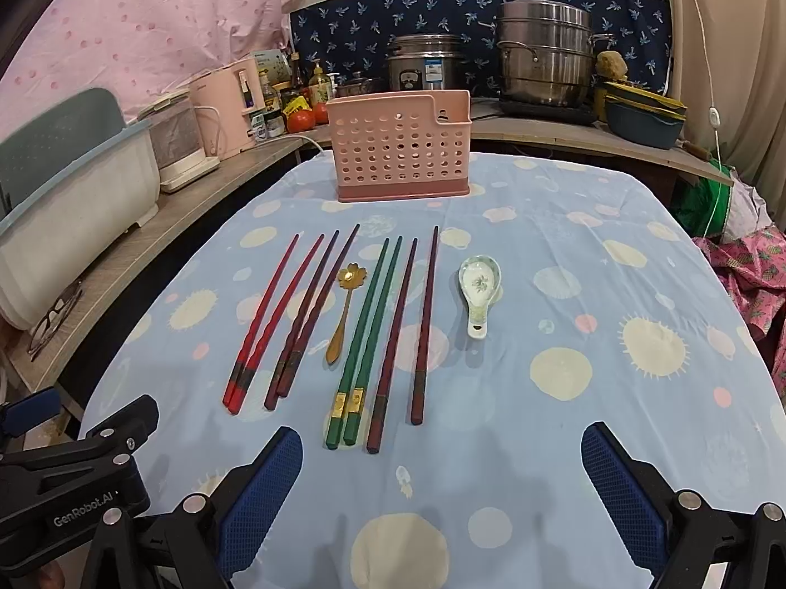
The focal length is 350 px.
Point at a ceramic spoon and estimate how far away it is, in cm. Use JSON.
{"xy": [480, 289], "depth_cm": 30.1}
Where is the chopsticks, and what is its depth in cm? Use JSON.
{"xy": [354, 343], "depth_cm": 25.8}
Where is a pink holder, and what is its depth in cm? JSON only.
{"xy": [400, 145], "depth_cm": 39.7}
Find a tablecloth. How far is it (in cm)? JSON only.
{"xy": [637, 405], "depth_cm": 21.3}
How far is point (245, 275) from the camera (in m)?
0.33
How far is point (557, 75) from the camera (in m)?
0.68
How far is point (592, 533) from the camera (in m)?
0.16
